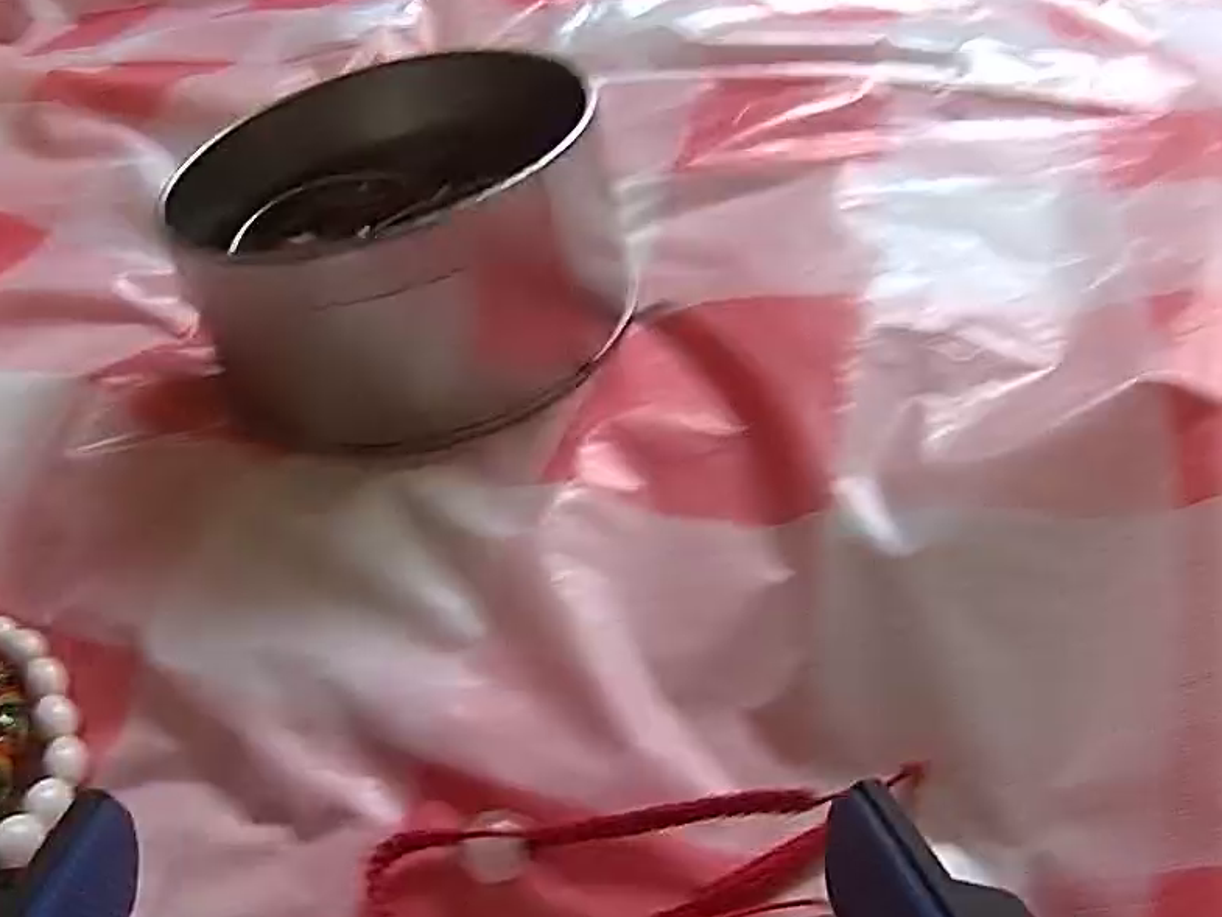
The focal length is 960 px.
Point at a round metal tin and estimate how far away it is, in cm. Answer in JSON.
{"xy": [400, 281], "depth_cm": 16.5}
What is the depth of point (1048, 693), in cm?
11.5
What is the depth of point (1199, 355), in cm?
12.8
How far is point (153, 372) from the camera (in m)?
0.213
